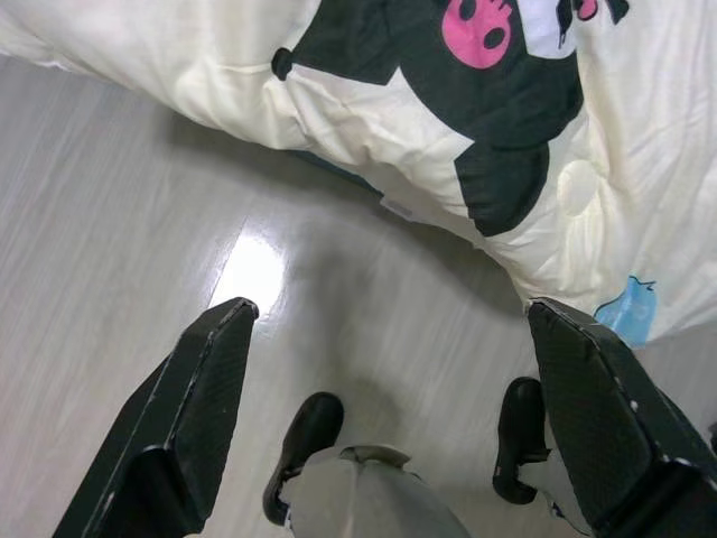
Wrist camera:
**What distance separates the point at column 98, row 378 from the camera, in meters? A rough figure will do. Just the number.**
0.66

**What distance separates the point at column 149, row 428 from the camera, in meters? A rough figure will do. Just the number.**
0.07

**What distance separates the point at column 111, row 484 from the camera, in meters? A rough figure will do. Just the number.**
0.06

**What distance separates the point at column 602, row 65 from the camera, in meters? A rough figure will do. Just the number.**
0.29

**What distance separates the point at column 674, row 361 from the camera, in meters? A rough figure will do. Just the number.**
0.80

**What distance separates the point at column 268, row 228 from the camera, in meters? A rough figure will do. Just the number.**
0.70

